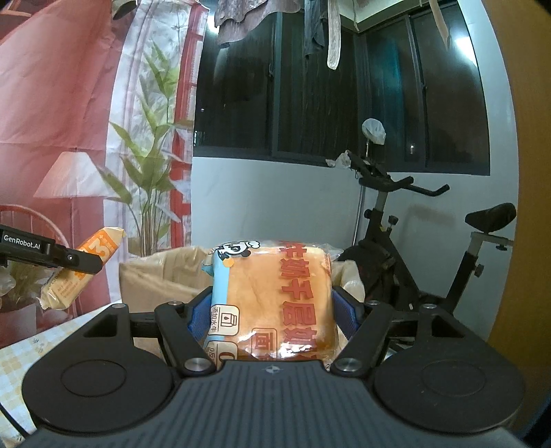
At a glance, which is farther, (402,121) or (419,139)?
(402,121)

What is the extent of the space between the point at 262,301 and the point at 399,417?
8.6 centimetres

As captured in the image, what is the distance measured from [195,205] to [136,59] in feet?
2.47

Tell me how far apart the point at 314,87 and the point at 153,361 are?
1931 mm

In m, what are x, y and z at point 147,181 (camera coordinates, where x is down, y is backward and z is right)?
(-0.150, -0.755, -0.402)

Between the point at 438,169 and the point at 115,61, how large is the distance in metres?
1.61

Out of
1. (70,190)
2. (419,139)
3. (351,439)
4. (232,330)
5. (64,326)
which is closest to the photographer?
(351,439)

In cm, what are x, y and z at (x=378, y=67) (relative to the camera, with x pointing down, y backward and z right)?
(-128.4, -163.5, 85.4)

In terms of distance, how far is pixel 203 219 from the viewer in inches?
49.25

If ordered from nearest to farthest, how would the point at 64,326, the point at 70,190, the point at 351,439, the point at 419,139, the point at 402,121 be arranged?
the point at 351,439 < the point at 64,326 < the point at 70,190 < the point at 419,139 < the point at 402,121

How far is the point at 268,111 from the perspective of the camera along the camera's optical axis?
1512 mm

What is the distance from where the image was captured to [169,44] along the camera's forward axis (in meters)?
0.71

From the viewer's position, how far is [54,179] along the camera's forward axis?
1.492ft

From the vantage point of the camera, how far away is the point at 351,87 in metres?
1.73

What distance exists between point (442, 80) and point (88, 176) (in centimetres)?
181.9

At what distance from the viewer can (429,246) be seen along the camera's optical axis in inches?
48.01

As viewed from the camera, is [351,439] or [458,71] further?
[458,71]

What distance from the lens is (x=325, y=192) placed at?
1.58 meters

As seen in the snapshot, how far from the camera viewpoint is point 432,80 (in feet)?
3.95

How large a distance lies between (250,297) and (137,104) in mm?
796

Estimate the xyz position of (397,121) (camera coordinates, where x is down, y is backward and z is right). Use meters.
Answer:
(-0.766, -1.591, 0.913)

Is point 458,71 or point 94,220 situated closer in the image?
point 94,220

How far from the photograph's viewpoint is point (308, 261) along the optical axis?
13.0cm
